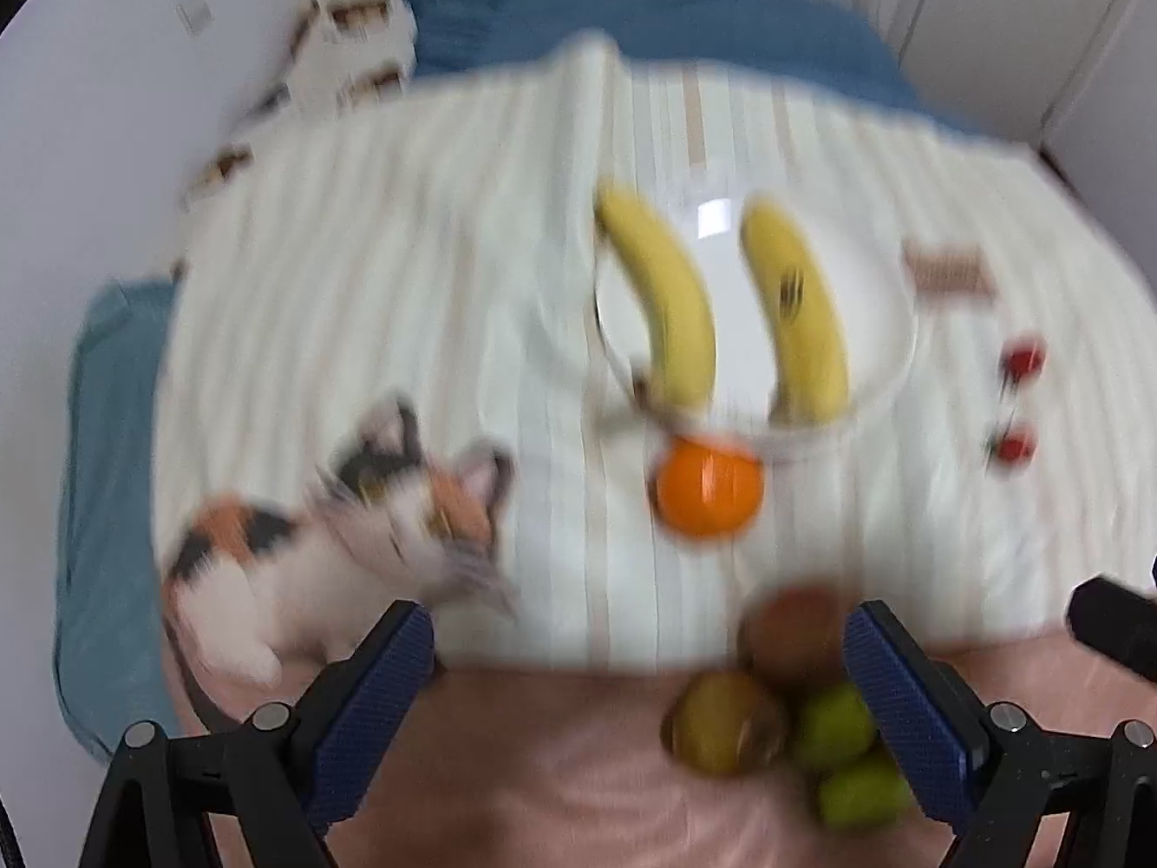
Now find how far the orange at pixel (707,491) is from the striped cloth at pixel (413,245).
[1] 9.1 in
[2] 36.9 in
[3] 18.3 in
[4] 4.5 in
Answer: 1
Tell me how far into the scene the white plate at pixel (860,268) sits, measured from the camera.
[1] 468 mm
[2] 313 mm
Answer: 2
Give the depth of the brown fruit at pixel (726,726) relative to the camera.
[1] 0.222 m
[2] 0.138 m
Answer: 1
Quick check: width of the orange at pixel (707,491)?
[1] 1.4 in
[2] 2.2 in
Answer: 2
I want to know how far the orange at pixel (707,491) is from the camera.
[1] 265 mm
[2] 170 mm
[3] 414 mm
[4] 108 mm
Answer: 1
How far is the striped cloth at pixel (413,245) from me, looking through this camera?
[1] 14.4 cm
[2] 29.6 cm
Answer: 2
